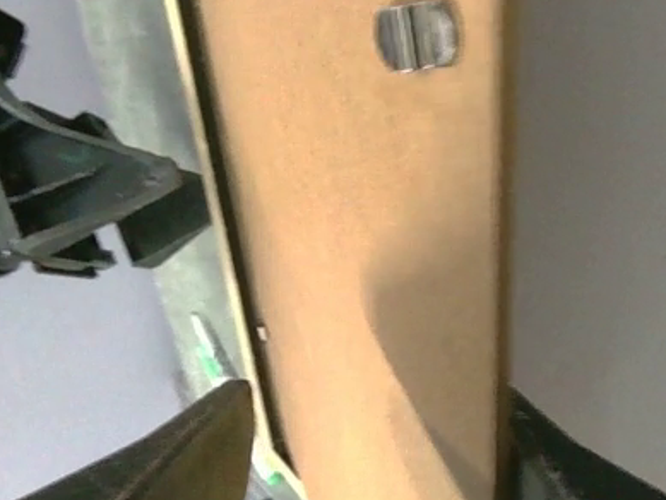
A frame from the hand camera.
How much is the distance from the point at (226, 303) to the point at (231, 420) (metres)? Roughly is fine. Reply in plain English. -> Approximately 0.40m.
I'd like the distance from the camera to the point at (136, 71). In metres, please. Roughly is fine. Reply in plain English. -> Somewhere near 0.52m.
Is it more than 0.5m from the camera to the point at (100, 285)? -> Yes.
